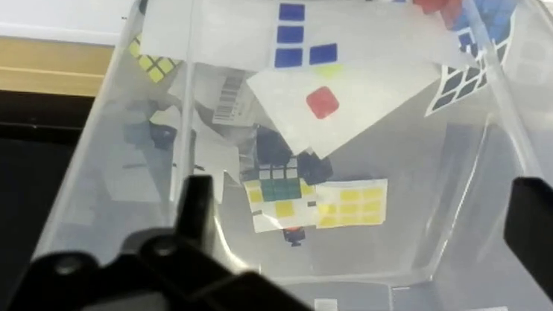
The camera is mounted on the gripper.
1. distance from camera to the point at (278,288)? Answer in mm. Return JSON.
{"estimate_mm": 96}
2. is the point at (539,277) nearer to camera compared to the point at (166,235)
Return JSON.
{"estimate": false}
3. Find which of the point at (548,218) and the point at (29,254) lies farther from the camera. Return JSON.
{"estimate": "point at (29,254)"}
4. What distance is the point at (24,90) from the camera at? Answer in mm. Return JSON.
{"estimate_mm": 438}
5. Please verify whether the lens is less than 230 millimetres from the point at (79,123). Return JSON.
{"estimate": false}
